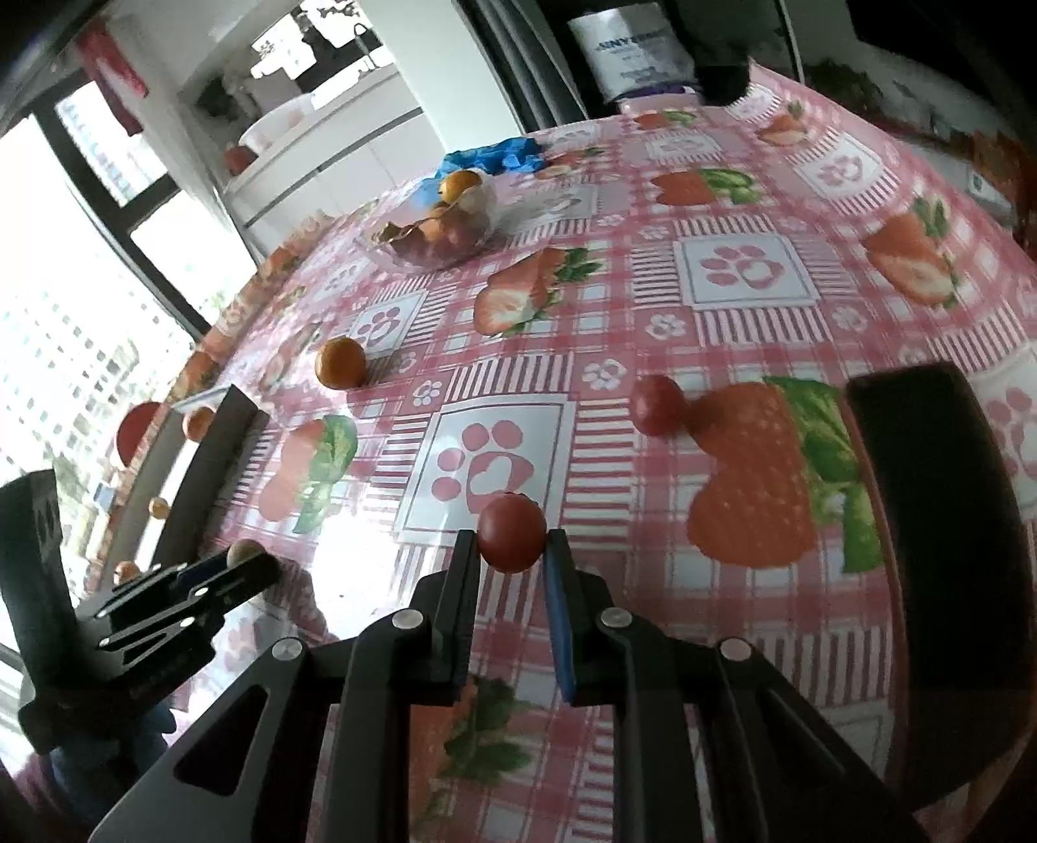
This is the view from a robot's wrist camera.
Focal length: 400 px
[request] Measure the width of the red cherry tomato at (511, 531) from the image. I need it in millimeters. A rough figure will do. Spell it out.
[reply] twenty millimetres
[request] Report the depth value at the red cherry tomato at (511, 531). I need it in millimeters. A rough figure will do. Spell it out.
[reply] one hundred eight millimetres
